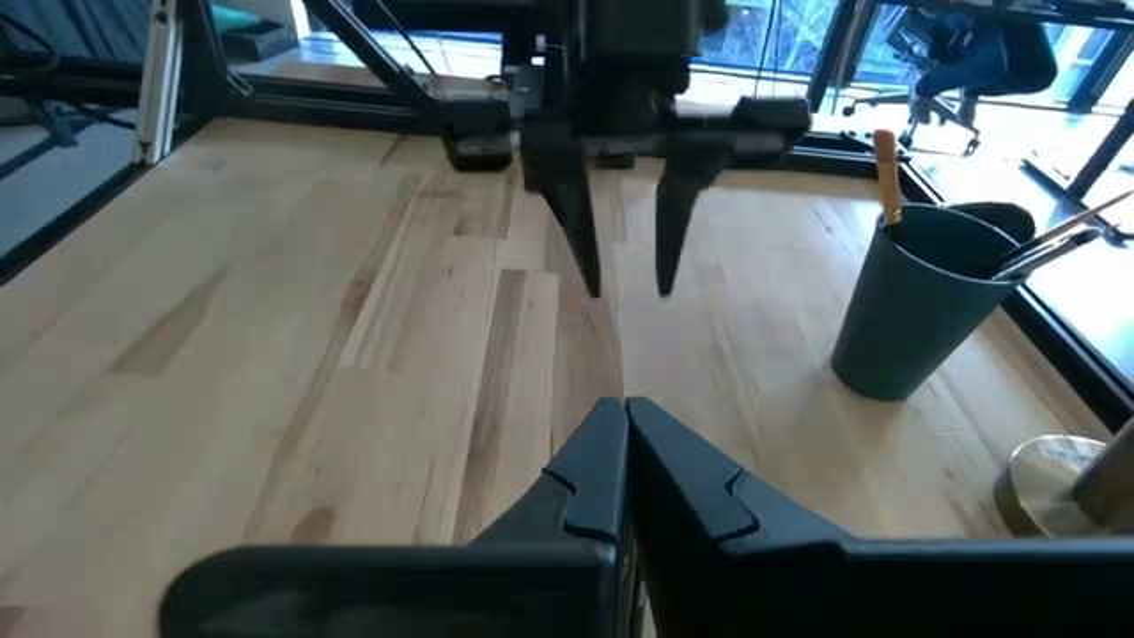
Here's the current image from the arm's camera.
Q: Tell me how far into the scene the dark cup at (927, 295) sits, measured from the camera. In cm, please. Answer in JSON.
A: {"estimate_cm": 30.8}
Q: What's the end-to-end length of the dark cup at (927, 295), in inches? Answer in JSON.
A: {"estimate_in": 4.7}
